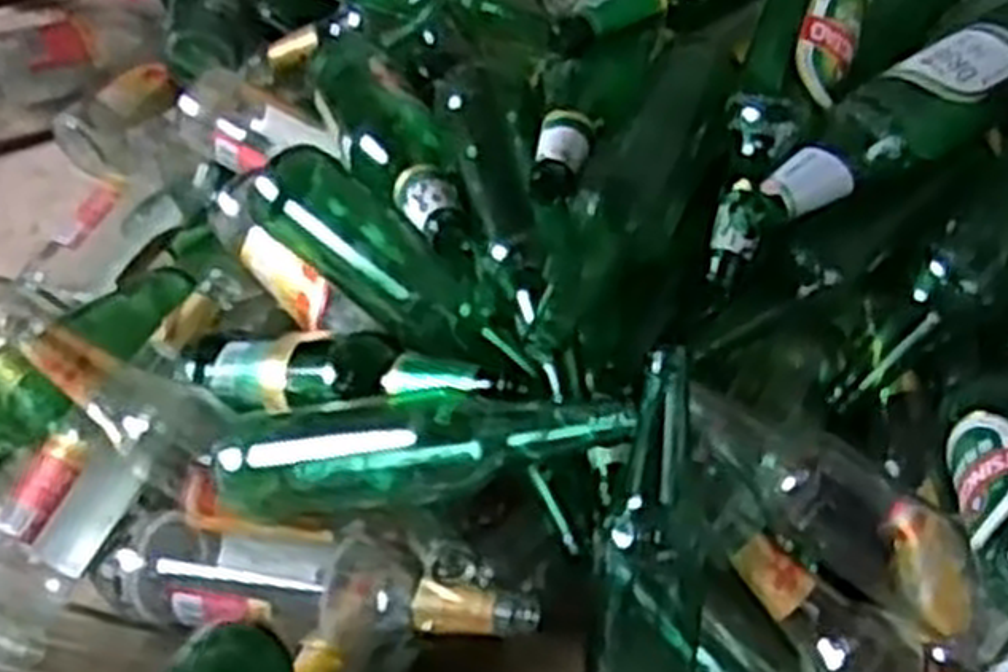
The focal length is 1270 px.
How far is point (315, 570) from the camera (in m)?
0.75
